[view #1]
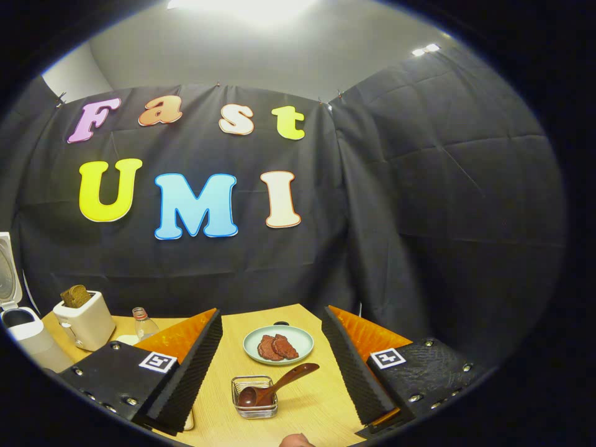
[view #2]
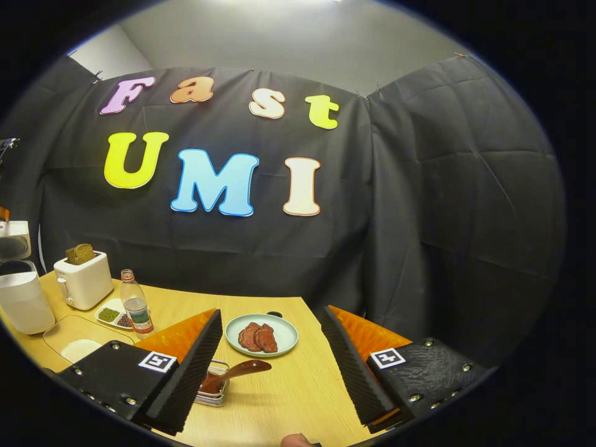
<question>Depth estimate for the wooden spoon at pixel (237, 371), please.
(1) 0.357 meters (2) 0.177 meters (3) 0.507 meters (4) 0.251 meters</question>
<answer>2</answer>
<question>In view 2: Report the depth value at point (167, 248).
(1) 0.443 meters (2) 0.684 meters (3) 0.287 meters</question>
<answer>2</answer>
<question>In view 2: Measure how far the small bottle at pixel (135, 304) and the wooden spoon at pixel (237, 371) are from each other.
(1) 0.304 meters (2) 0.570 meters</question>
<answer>1</answer>
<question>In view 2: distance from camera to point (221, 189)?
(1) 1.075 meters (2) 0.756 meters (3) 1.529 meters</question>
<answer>2</answer>
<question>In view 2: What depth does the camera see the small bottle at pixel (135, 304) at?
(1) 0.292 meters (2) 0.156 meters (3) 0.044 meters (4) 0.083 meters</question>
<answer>1</answer>
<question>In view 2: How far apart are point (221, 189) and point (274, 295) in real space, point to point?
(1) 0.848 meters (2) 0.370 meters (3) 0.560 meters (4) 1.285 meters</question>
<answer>3</answer>
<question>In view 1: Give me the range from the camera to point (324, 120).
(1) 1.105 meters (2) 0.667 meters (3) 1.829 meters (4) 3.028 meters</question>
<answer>1</answer>
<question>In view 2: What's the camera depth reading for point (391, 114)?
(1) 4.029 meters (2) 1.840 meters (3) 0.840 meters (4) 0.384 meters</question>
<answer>3</answer>
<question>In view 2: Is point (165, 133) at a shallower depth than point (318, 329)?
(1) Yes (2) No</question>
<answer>2</answer>
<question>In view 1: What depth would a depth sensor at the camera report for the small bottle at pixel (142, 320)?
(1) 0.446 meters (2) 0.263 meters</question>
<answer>2</answer>
